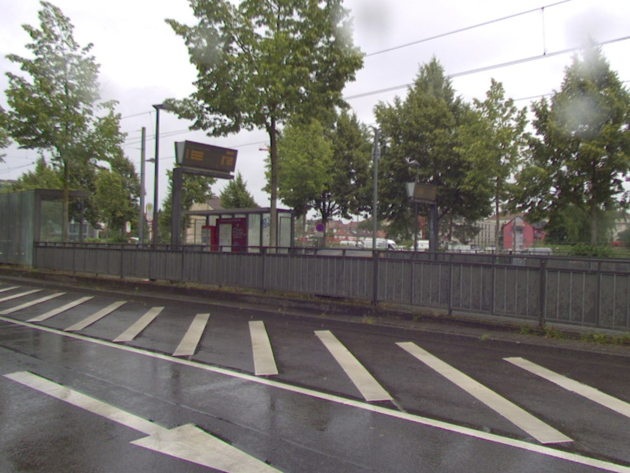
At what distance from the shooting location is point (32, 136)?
17955 millimetres

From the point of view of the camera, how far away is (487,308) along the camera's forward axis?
313 inches

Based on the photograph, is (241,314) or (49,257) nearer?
(241,314)

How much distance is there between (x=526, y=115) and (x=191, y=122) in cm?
1292

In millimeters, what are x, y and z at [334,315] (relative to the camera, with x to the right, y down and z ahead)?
(341, 1338, 9678)

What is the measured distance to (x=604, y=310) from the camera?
6.93m

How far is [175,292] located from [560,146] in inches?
877

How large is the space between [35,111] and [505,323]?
50.7 feet

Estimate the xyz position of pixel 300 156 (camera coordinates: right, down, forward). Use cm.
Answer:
(-64, -367, 2625)

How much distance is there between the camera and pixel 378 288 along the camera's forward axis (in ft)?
30.5

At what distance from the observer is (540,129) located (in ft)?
95.5

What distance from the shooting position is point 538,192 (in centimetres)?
3057

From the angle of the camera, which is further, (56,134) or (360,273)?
(56,134)

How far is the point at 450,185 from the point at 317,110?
71.4ft

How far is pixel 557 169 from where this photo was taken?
2901cm

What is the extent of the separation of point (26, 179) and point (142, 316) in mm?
72095

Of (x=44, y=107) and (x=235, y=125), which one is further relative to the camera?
(x=44, y=107)

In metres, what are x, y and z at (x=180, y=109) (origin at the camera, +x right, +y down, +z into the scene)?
(-3.00, -2.76, 12.51)

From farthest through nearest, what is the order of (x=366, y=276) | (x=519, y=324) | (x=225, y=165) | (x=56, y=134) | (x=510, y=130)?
(x=510, y=130)
(x=56, y=134)
(x=225, y=165)
(x=366, y=276)
(x=519, y=324)

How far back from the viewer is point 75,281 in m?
16.5

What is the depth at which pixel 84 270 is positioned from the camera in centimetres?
1652

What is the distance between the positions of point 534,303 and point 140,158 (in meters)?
33.2

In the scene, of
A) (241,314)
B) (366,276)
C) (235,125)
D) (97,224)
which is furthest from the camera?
(97,224)
